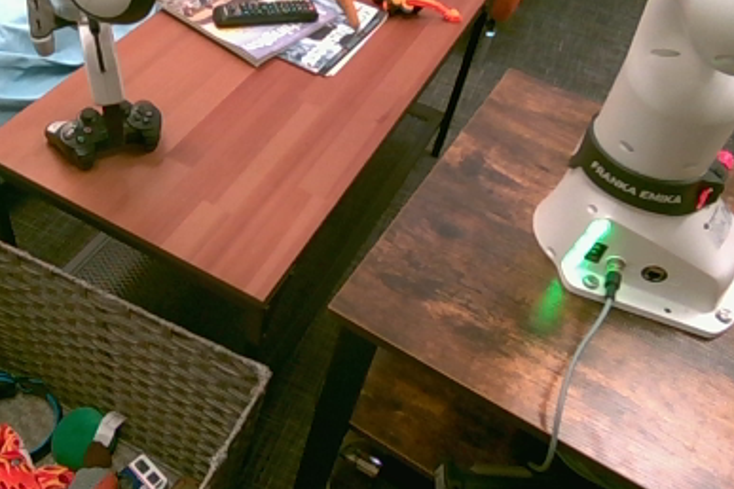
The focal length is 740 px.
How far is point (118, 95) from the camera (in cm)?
83.5
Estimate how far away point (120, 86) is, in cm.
82.7
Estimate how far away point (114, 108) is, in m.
0.899
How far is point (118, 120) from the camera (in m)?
0.918
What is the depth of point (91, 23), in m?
0.795
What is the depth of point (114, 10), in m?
0.690
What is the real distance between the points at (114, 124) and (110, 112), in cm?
2.2
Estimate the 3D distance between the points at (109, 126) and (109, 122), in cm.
0.7
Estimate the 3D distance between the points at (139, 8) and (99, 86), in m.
0.153
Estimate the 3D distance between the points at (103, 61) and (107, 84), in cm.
3.2
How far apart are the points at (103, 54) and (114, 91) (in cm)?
4.7
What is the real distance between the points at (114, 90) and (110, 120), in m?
0.092
